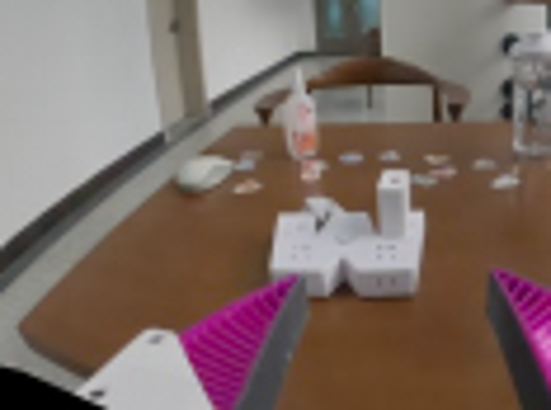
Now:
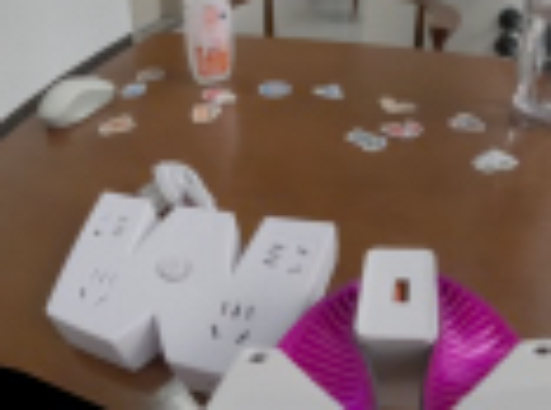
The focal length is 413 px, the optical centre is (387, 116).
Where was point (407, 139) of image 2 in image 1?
[448, 177]
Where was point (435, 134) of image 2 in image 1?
[465, 172]
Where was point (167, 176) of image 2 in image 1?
[314, 204]
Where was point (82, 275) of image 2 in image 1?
[287, 249]
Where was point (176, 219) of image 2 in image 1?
[334, 220]
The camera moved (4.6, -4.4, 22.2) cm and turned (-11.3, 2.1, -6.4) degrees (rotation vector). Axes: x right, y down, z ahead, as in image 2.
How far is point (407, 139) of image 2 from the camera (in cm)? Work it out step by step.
In image 1: (448, 177)
Lens distortion: small
Without the rotation = (448, 177) rotated by (11.3, -2.1, 6.4) degrees = (429, 101)
Disparity in y = 101 - 139 = -38 px
Pixels from centre = 101 - 116 = -15 px
Depth = (focal length · move down - pixels from centre · move ahead) / disparity = (413 · (-4.4) - (-15) · 22.2) / (-38) = (-1817.2 - (-333)) / (-38) = -1484.2 / (-38) = 39.1 cm
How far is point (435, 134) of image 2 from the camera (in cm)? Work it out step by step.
In image 1: (465, 172)
Lens distortion: small
Without the rotation = (465, 172) rotated by (11.3, -2.1, 6.4) degrees = (447, 98)
Disparity in y = 98 - 134 = -36 px
Pixels from centre = 98 - 116 = -18 px
Depth = (focal length · move down - pixels from centre · move ahead) / disparity = (413 · (-4.4) - (-18) · 22.2) / (-36) = (-1817.2 - (-399.6)) / (-36) = -1417.6 / (-36) = 39.4 cm
